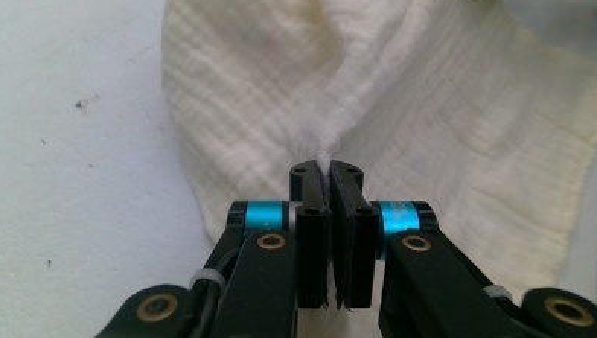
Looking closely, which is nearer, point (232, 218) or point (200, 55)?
point (232, 218)

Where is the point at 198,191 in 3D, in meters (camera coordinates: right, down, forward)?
(-0.046, 0.010, 0.153)

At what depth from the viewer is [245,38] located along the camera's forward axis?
163 mm

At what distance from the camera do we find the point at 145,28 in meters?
0.221

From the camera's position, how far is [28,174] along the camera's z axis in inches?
6.14

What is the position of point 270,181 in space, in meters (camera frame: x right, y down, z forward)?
(-0.012, 0.006, 0.140)

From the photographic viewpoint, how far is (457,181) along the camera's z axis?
17.0cm

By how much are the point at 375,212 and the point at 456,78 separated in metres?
0.160

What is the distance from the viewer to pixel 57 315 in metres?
0.124

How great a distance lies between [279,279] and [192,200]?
104mm

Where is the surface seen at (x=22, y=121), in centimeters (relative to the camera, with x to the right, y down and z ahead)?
(-14.8, -2.6, 17.3)

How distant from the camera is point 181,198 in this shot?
0.154 metres

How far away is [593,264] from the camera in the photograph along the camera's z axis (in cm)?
15.2

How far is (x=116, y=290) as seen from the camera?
131mm

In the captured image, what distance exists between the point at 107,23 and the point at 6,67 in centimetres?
6.5

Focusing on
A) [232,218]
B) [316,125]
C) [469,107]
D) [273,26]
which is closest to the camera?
[232,218]

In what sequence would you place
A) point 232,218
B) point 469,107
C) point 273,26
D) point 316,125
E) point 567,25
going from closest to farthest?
point 232,218 → point 316,125 → point 273,26 → point 469,107 → point 567,25

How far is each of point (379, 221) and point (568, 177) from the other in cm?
15.8

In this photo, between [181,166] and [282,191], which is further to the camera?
[181,166]

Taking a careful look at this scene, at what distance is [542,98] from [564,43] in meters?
0.069

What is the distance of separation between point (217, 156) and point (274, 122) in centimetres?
3.1

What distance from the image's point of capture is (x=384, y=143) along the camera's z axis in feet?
0.552

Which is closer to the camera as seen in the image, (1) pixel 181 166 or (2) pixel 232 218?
(2) pixel 232 218
